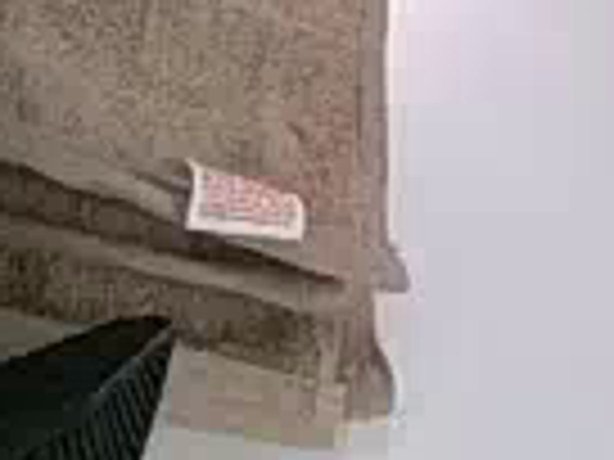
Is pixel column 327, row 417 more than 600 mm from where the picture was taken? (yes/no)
no
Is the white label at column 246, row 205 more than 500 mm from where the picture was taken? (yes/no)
no
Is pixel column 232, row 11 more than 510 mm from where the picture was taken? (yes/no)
no
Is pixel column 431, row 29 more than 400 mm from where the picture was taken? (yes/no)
no
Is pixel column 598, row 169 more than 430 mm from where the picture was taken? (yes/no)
no
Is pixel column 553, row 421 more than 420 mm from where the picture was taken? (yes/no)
no
